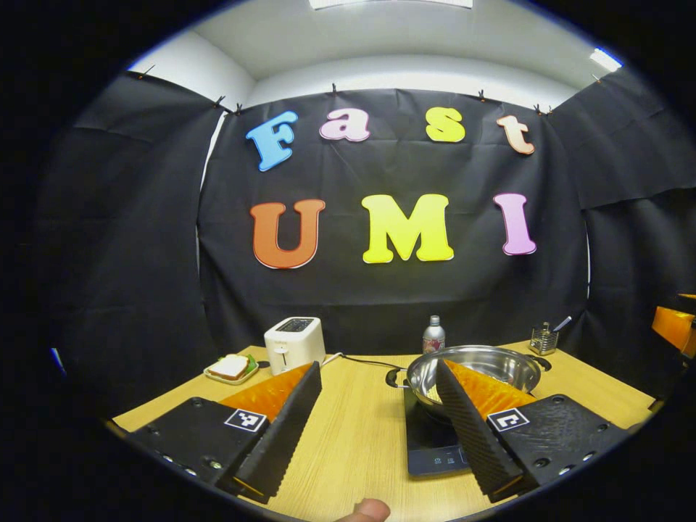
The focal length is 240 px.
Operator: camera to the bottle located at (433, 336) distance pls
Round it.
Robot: about 21 inches
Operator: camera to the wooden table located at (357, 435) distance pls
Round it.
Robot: about 12 inches
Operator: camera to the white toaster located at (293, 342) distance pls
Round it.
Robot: about 21 inches
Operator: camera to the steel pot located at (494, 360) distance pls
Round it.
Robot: about 14 inches
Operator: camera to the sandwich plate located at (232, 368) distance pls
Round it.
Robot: about 21 inches
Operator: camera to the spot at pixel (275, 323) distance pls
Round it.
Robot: about 34 inches
